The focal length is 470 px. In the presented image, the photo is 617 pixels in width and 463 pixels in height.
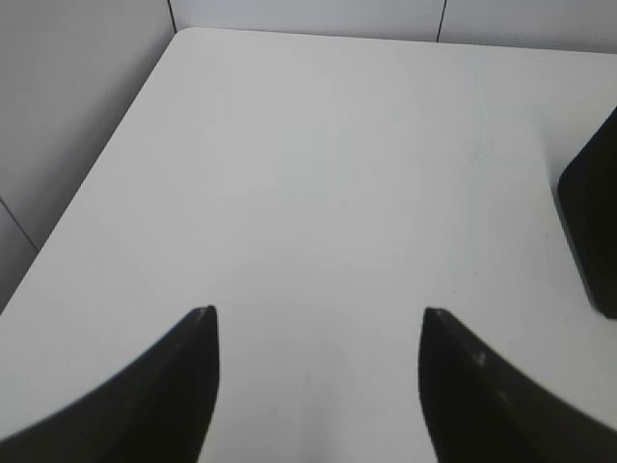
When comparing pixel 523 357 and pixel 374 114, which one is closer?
pixel 523 357

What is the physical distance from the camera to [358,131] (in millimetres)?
494

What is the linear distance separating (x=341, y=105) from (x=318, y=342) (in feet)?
0.956

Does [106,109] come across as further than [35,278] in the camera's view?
Yes

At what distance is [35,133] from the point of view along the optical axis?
0.413m

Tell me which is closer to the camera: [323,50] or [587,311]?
[587,311]

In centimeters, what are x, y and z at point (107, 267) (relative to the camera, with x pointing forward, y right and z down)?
(36.7, -15.8, 3.8)

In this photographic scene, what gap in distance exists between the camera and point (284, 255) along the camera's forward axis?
381 millimetres

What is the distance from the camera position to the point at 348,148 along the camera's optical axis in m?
0.475

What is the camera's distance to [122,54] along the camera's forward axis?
0.530 meters

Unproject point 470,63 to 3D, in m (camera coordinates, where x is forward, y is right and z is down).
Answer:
(0.600, 0.201, -0.195)

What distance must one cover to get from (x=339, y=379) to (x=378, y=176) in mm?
205

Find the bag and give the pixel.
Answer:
(590, 232)

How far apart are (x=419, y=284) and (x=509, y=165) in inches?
7.03

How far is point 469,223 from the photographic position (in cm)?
40.8

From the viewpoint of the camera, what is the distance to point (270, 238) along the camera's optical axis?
0.392 meters

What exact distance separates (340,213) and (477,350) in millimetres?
323

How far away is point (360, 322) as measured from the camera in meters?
0.340
